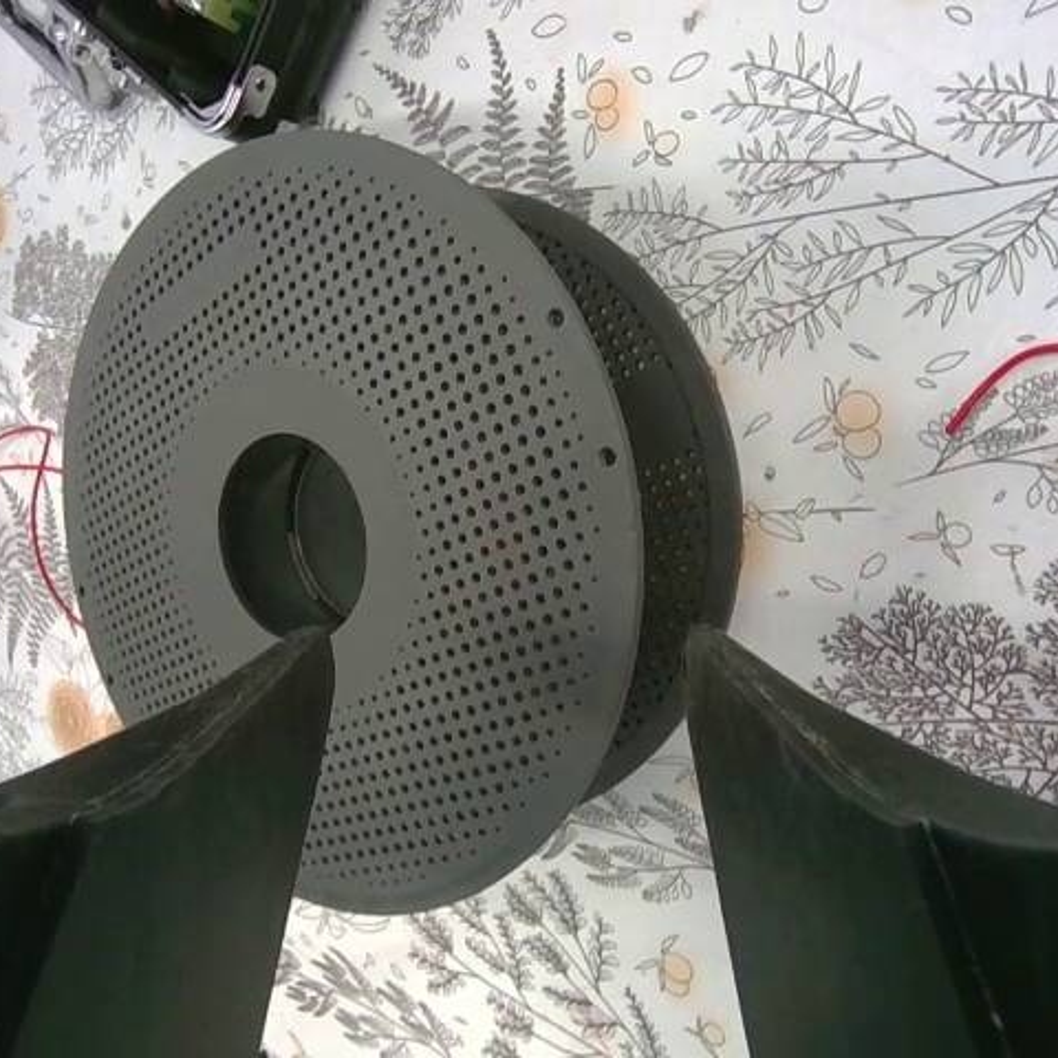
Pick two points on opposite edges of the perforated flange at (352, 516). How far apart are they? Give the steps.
Actual size ≈ 19.0 cm
Endpoints: (258, 141), (448, 900)
Size in the image = √((448 - 258)² + (900 - 141)²) = 782 px
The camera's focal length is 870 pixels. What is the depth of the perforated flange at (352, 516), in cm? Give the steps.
Depth = focal length × actual size / size in the image = 870 × 19.0 / 782 = 21.1 cm
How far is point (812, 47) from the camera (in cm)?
20.3
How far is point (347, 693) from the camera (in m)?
0.219
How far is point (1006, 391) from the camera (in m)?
0.190
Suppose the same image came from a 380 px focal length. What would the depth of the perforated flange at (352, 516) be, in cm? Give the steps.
Depth = focal length × actual size / size in the image = 380 × 19.0 / 782 = 9.2 cm
